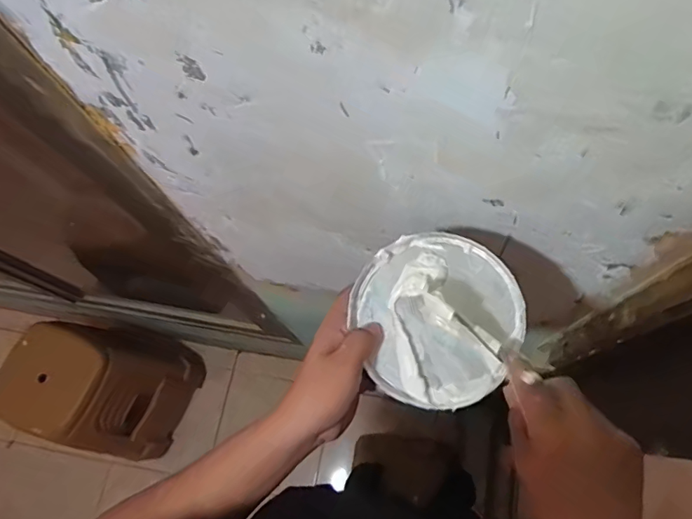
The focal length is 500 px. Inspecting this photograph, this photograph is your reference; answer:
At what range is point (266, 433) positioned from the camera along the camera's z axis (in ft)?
1.364

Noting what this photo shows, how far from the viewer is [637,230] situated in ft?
1.481

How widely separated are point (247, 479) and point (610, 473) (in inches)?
11.03

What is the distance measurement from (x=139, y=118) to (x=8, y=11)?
0.119m

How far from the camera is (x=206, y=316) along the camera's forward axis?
62.98 inches

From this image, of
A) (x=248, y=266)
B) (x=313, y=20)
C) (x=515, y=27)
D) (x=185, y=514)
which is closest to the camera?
(x=515, y=27)

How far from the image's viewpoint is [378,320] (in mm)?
458

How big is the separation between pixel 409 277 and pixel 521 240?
0.151 metres

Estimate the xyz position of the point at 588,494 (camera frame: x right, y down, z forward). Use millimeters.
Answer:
(176, 170, 352)

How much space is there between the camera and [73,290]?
1.883 meters

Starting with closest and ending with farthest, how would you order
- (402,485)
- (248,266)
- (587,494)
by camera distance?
1. (587,494)
2. (248,266)
3. (402,485)

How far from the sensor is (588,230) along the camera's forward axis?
0.477 meters

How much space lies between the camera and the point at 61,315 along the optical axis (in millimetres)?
1846

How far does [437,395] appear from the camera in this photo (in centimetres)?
42.5

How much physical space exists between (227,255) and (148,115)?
388mm

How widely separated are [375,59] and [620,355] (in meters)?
0.667

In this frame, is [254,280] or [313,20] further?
[254,280]

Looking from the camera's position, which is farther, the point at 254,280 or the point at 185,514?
the point at 254,280

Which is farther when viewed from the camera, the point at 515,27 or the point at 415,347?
the point at 415,347

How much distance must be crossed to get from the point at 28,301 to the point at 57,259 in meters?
0.235

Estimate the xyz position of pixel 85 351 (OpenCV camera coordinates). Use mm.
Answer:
(-706, 251, 1392)

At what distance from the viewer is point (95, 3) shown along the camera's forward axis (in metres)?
0.324

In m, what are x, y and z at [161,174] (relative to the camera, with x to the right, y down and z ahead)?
(-0.200, -0.093, 0.554)
